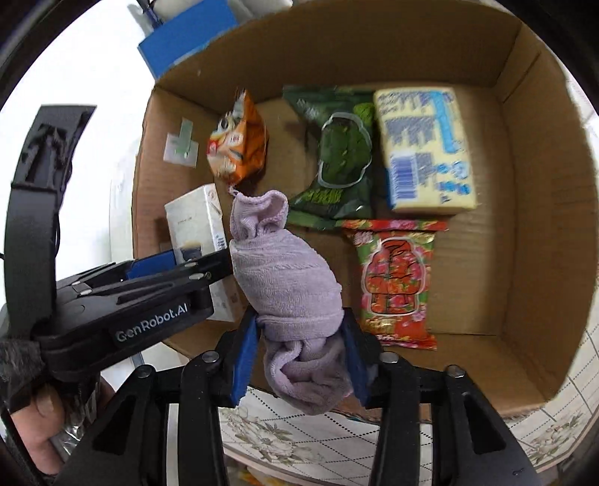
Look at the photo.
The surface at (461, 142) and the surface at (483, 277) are 11.6 centimeters apart.
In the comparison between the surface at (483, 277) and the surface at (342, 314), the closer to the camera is the surface at (342, 314).
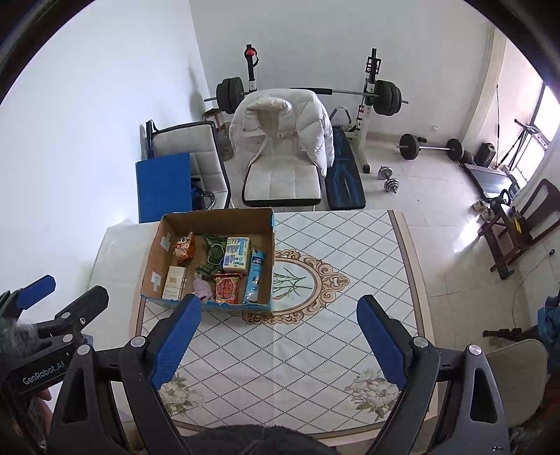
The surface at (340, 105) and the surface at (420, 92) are 95.2 centimeters apart.
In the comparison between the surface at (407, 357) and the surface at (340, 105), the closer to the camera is the surface at (407, 357).
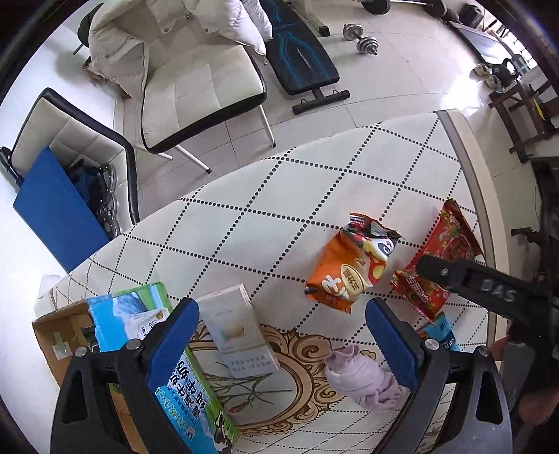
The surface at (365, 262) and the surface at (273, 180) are 11.6 centimeters apart.
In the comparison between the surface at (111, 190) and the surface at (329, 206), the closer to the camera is the surface at (329, 206).
